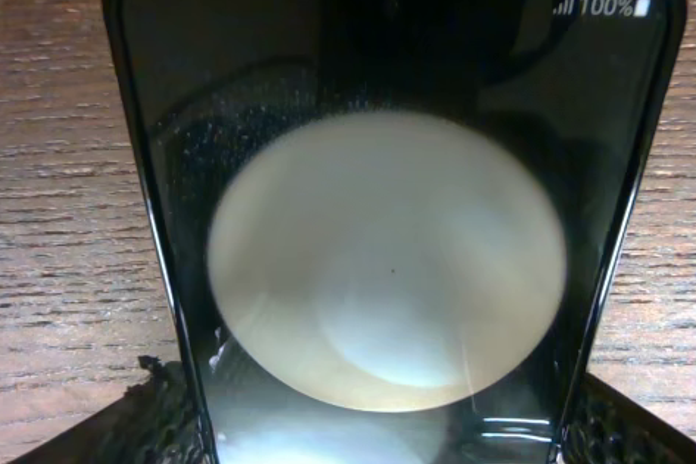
**I'd like the distance from the camera to the phone at pixel x=281, y=53.**
6.0 cm

**For the fingers to point straight at the phone at pixel x=281, y=53, how much horizontal and vertical travel is needed?**
left: 1.3 cm, up: 6.5 cm

